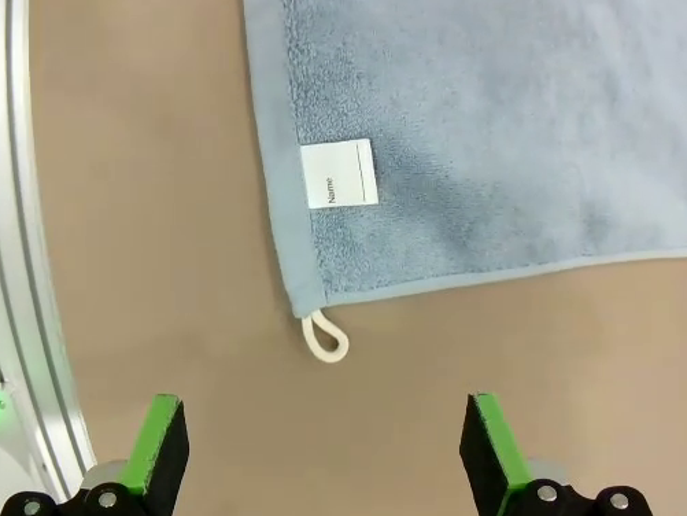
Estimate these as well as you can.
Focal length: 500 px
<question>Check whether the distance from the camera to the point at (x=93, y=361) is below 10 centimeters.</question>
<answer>Nope</answer>
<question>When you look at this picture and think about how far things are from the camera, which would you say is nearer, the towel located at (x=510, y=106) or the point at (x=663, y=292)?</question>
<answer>The towel located at (x=510, y=106) is nearer.</answer>
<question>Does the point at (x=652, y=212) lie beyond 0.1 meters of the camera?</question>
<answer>Yep</answer>
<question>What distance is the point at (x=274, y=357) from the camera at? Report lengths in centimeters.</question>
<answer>About 26 centimeters from the camera.</answer>
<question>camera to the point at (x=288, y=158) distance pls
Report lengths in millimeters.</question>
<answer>About 234 millimeters.</answer>
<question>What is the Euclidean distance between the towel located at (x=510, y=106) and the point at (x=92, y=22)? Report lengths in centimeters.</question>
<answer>approx 21 centimeters</answer>
